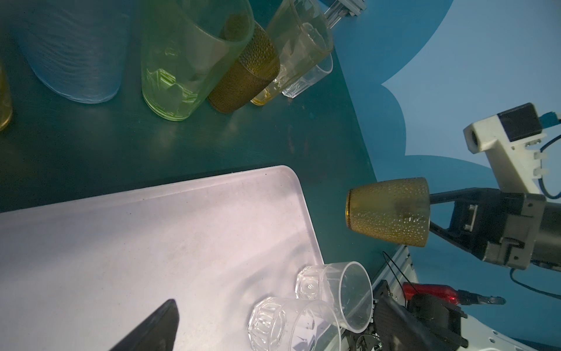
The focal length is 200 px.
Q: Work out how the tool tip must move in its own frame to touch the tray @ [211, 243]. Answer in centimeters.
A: In the tool frame, the offset from the fingertips to the tray @ [211, 243] is 7.9 cm to the left, 7.3 cm down and 13.4 cm forward.
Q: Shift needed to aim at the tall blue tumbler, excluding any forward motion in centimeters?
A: Shift it 13.6 cm to the left and 11.8 cm up.
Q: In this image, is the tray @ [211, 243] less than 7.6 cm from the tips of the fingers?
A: no
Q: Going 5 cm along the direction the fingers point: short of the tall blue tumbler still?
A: yes
